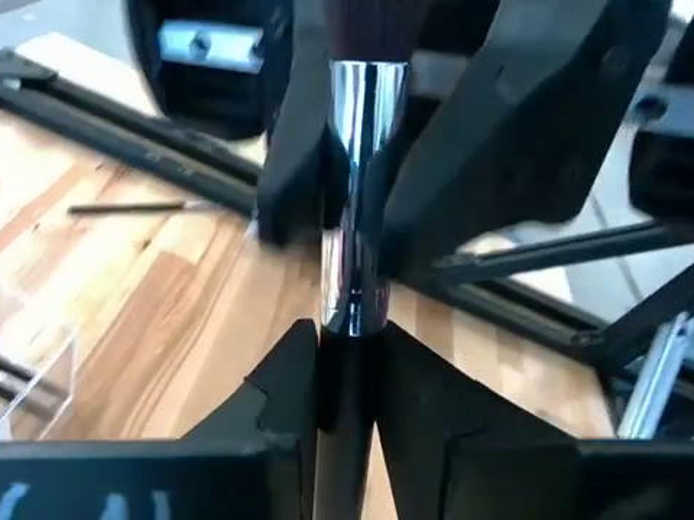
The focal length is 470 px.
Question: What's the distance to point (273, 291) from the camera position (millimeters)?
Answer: ~433 millimeters

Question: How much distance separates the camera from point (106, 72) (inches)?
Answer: ~21.3 inches

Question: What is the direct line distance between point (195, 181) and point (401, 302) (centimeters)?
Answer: ~24.7 centimeters

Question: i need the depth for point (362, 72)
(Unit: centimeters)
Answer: ~6.9 centimeters

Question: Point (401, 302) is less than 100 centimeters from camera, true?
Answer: yes

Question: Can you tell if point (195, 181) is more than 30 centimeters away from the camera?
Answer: yes

